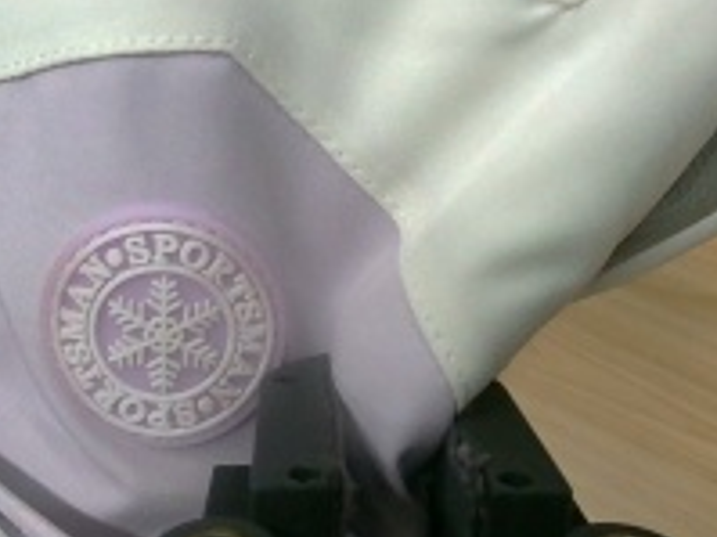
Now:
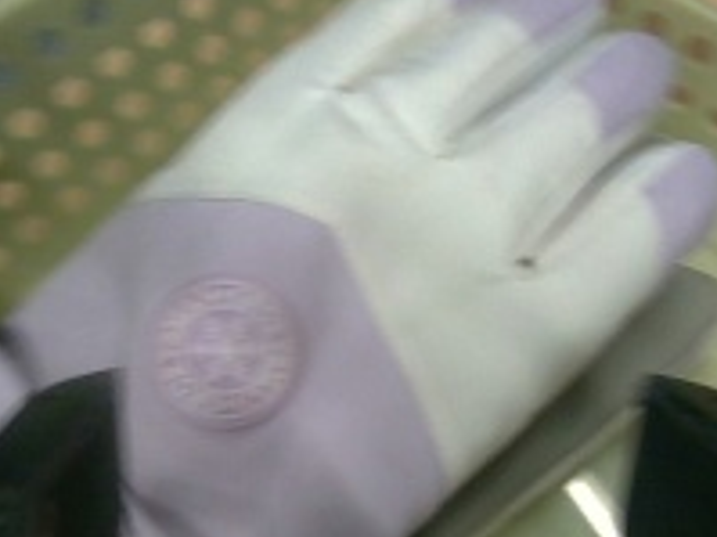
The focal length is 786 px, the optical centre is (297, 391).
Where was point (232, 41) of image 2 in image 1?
hidden
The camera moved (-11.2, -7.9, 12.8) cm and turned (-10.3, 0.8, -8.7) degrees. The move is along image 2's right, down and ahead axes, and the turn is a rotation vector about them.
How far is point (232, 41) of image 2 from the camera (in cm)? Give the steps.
Match in image 1: hidden, so can't triangulate
Estimated depth ≈ 24.1 cm
